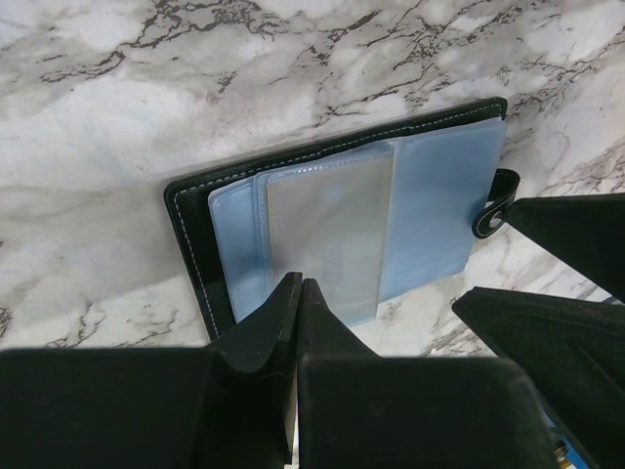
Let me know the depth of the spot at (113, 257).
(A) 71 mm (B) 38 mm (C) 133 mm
(C)

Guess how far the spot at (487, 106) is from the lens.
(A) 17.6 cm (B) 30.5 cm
(A)

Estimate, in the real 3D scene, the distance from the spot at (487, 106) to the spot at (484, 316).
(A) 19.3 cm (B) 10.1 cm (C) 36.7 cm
(B)

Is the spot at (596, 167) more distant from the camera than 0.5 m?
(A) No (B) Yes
(A)

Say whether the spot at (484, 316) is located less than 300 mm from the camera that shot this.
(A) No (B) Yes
(B)

